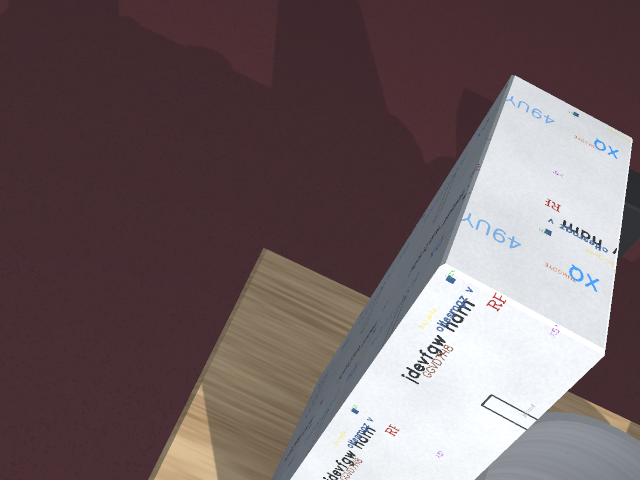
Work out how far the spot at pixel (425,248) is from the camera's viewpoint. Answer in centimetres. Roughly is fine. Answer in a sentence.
It's about 22 centimeters away.

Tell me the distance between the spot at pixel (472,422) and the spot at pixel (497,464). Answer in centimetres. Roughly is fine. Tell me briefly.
About 8 centimeters apart.

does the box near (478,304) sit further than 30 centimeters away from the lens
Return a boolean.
false

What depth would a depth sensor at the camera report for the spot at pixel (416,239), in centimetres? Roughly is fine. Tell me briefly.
Somewhere near 25 centimeters.

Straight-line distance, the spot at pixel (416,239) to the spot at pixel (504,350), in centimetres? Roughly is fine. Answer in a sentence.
The distance is about 8 centimeters.

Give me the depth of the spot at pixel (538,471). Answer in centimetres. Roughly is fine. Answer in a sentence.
It's 28 centimeters away.

